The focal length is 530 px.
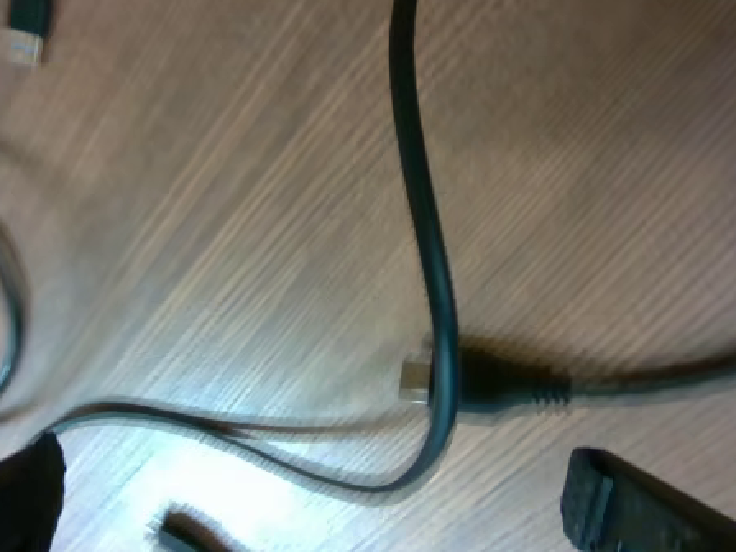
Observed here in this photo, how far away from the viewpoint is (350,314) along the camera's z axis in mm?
190

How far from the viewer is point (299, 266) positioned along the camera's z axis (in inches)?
7.63

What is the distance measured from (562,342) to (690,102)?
0.247ft

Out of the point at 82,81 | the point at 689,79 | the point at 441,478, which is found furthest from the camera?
the point at 82,81

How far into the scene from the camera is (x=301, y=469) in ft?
0.669

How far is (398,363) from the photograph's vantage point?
0.613ft

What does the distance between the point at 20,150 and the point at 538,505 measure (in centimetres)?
25.6

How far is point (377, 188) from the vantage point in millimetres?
181

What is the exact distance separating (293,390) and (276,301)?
0.034 m

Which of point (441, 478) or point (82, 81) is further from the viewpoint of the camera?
point (82, 81)

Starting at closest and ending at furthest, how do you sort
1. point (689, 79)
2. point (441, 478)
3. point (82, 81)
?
1. point (689, 79)
2. point (441, 478)
3. point (82, 81)

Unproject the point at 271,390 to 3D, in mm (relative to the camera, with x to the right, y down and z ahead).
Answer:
(-37, 44, 203)

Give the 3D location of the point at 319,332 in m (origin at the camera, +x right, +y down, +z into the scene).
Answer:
(-0.018, 0.021, 0.195)

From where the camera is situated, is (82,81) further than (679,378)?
Yes

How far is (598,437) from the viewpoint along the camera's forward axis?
0.171 metres

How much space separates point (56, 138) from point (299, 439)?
166mm

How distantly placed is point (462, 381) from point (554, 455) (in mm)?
37

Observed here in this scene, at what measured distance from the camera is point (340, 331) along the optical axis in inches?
7.56

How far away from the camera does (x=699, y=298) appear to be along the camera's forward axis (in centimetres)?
15.8

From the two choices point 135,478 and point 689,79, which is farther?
point 135,478

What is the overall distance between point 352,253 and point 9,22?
18.3 cm

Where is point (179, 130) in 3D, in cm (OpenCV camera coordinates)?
(-7.3, -5.7, 20.2)

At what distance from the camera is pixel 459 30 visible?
16.7 centimetres
